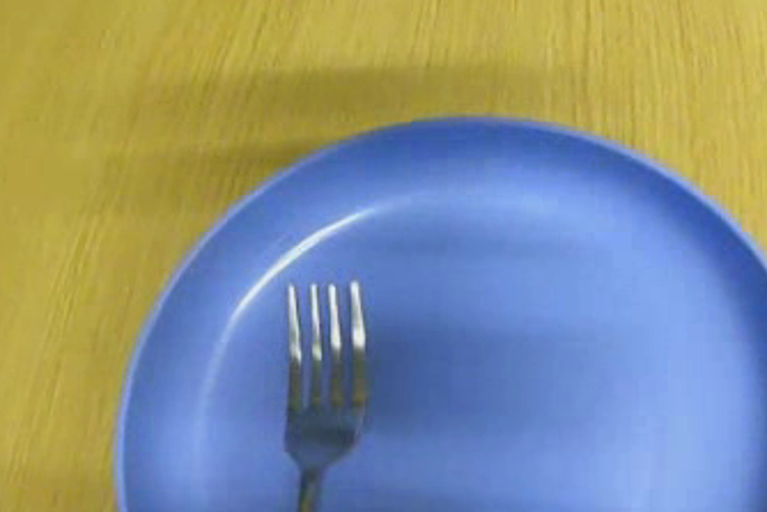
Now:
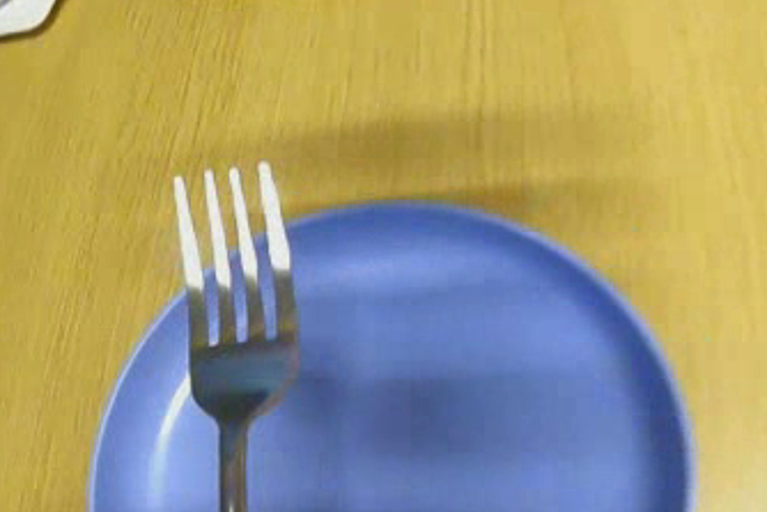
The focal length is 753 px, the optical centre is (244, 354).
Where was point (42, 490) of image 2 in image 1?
[42, 426]
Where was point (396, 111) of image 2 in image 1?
[491, 38]
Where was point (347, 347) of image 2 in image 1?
[433, 284]
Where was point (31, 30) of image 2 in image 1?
out of view
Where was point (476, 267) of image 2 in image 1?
[588, 209]
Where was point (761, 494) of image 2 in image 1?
out of view
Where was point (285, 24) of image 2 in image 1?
out of view
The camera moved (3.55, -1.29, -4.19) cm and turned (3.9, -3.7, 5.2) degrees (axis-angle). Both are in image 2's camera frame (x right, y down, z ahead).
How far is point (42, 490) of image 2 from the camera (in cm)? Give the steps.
Same point in image 1: (42, 426)
Lens distortion: too large to triangulate
Depth by eye ≈ 32.9 cm
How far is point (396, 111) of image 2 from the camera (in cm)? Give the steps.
Same point in image 1: (491, 38)
Lens distortion: too large to triangulate
Depth by eye ≈ 30.3 cm
